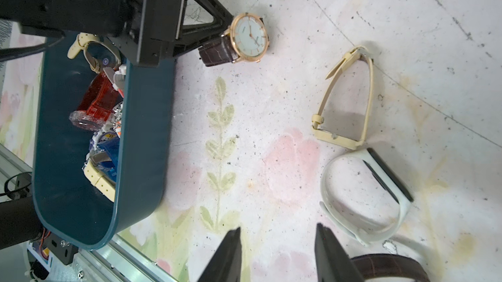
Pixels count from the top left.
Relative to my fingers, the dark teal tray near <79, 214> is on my left.
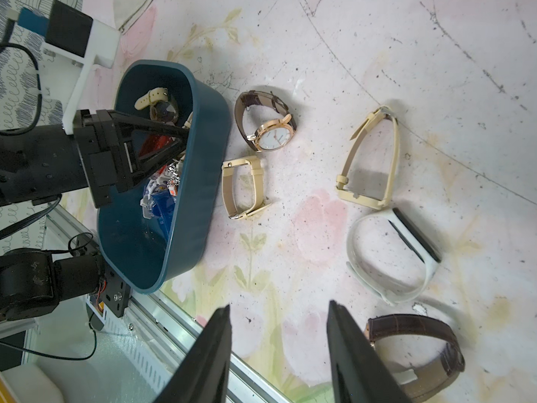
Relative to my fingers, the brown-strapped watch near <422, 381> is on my right.
